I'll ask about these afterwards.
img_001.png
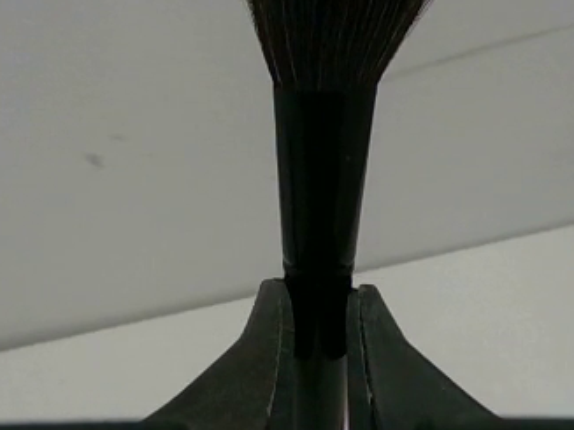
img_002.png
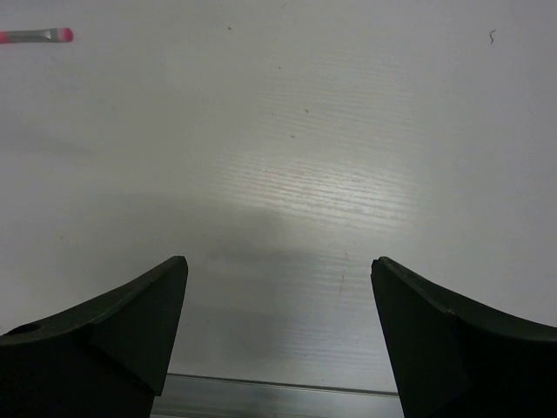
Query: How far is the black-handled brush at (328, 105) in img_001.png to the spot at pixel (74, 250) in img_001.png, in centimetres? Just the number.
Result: 36.9
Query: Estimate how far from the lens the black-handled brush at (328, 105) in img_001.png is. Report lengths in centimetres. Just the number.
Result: 11.6
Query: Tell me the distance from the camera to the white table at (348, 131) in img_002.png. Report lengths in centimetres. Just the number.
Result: 23.6
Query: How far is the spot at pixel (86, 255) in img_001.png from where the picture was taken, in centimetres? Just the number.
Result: 45.6
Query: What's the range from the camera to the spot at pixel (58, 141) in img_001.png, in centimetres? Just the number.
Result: 40.3
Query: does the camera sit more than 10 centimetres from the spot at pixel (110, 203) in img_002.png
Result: Yes.
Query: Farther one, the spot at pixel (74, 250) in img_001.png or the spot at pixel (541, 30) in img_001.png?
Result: spot at pixel (74, 250) in img_001.png
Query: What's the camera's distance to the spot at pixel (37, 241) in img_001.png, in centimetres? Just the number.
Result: 45.0
